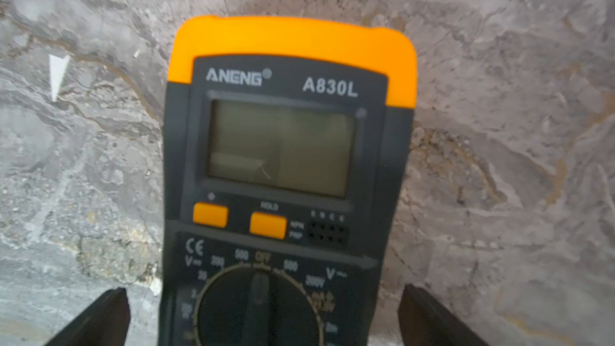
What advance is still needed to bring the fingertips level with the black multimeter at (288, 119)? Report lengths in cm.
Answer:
1.4 cm
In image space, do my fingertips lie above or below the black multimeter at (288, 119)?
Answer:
below
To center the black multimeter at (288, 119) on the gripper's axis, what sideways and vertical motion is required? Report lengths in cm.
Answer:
0.5 cm to the right; 5.6 cm up
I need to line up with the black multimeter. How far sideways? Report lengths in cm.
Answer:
0.5 cm to the right
